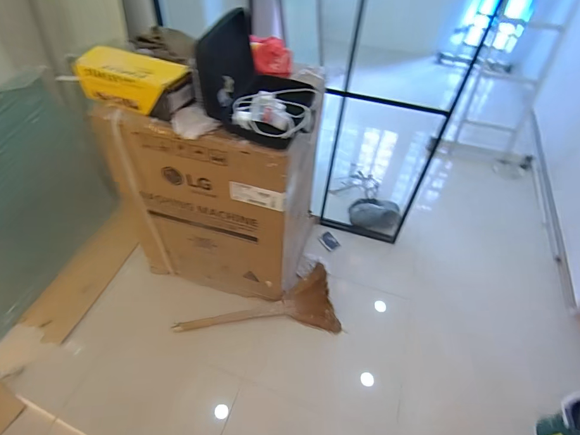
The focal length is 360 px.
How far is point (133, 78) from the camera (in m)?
1.032
